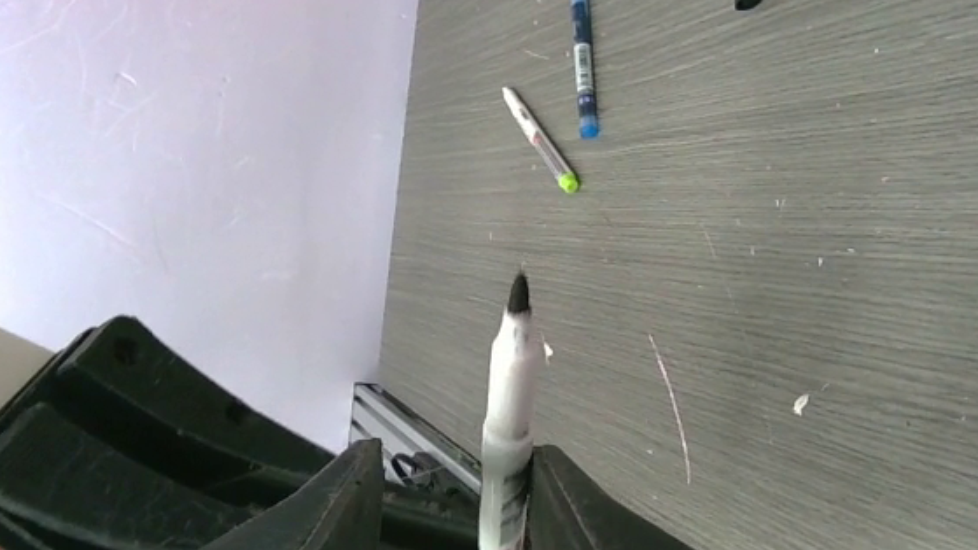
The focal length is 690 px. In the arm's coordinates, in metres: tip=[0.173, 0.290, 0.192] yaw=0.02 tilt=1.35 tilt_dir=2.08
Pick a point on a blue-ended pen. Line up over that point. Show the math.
Blue-ended pen: at (581, 9)
Going straight down, the gripper lands at: (946, 465)
Offset right in the picture ≈ -0.168 m
Offset up in the picture ≈ 0.277 m
Picture right, in the arm's axes = (cos(yaw), sin(yaw)) = (cos(0.02), sin(0.02)) = (1.000, 0.020)
Picture up, in the arm's axes = (-sin(yaw), cos(yaw)) = (-0.020, 1.000)
Move = offset right × picture right + offset up × picture up = -0.168 × (1.000, 0.020) + 0.277 × (-0.020, 1.000) = (-0.174, 0.274) m
New position = tip + move = (0.173, 0.290) + (-0.174, 0.274) = (-0.001, 0.564) m
Distance to move = √((-0.174)² + 0.274²) = 0.325 m
Lined up before the move (within 0.02 m)? 0.325 ≥ 0.02, so no
